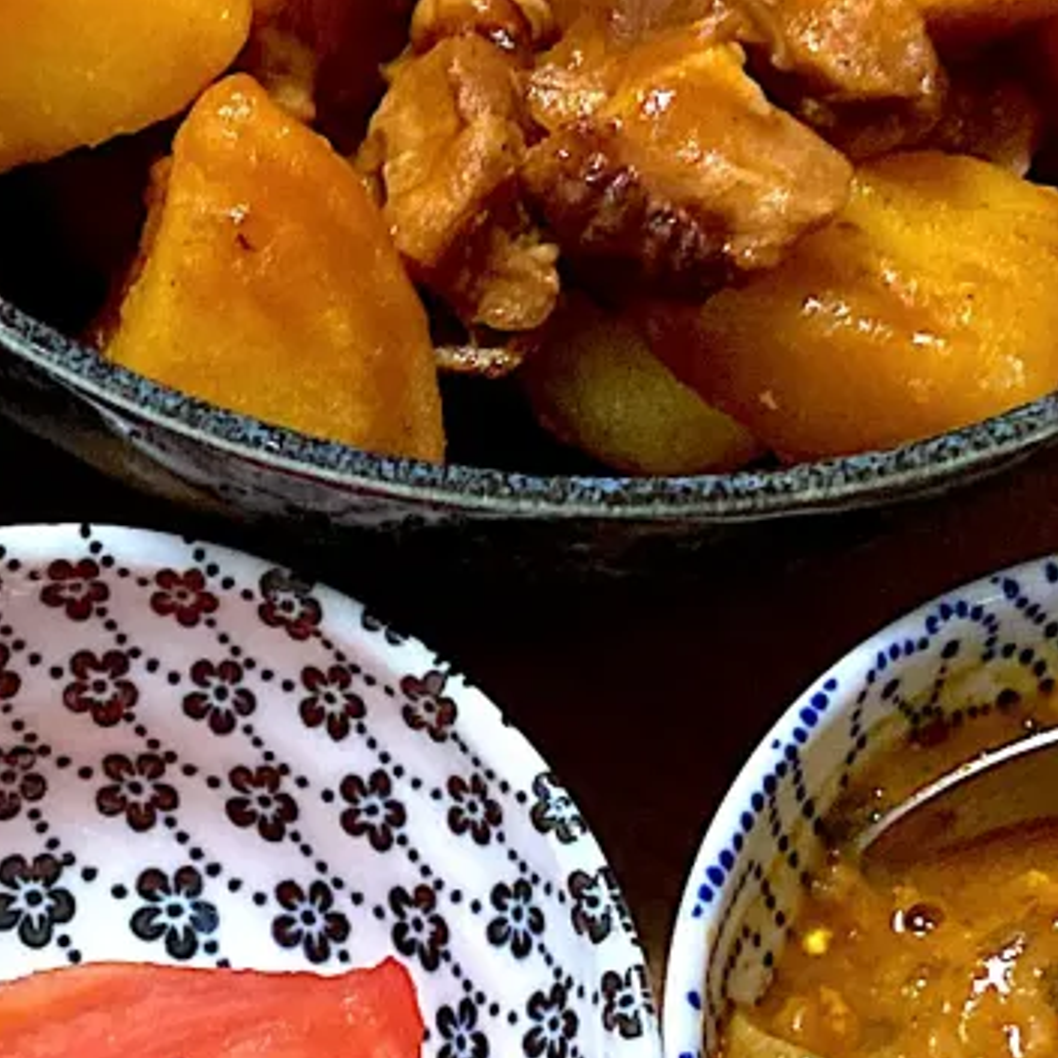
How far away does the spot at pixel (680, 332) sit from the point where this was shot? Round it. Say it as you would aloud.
forty-five centimetres
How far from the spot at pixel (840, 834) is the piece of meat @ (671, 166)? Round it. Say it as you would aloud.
seven centimetres
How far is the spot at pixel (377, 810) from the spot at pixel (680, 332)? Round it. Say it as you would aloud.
six centimetres
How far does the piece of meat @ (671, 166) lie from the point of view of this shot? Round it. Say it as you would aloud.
forty-four centimetres
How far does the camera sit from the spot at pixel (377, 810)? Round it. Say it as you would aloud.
forty-seven centimetres
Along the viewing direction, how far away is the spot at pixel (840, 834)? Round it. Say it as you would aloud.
forty-five centimetres
